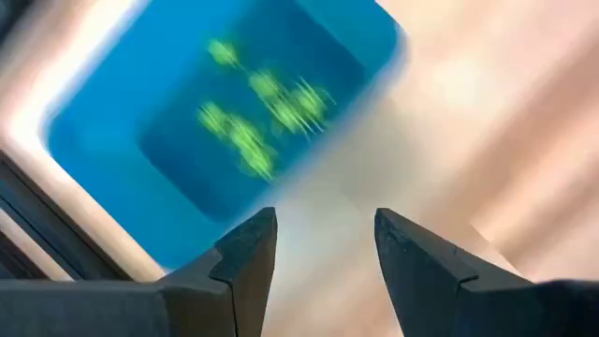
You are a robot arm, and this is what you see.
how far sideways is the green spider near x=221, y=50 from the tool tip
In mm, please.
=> 70 mm left
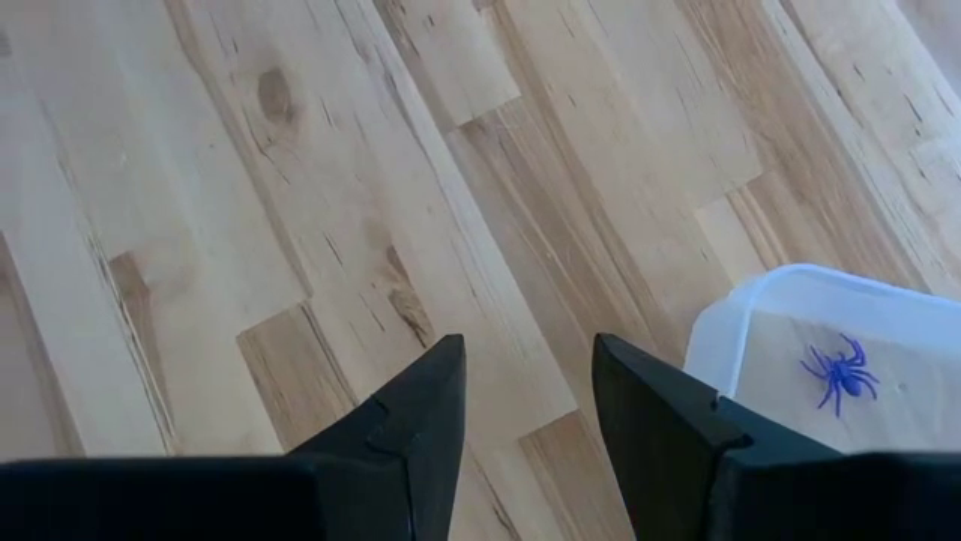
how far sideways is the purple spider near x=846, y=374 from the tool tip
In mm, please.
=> 146 mm right
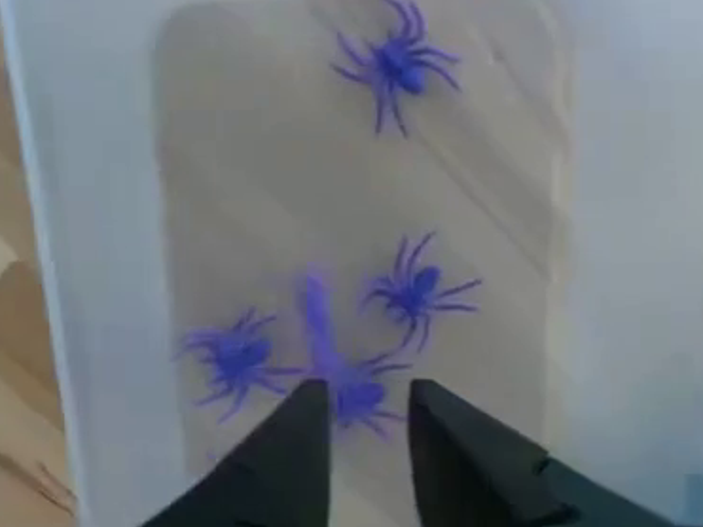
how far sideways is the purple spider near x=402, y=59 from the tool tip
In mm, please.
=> 11 mm right
